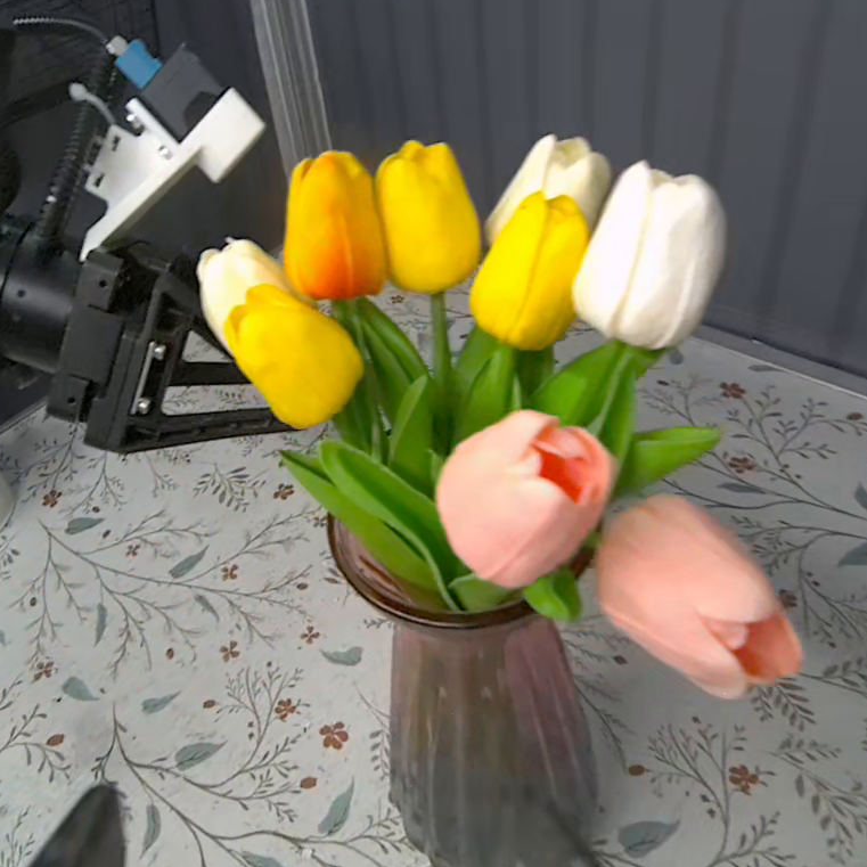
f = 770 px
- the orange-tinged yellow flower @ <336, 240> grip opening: 29 mm
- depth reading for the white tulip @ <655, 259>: 196 mm
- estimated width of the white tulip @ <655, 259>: 34 mm
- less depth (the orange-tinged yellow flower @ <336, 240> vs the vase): the orange-tinged yellow flower
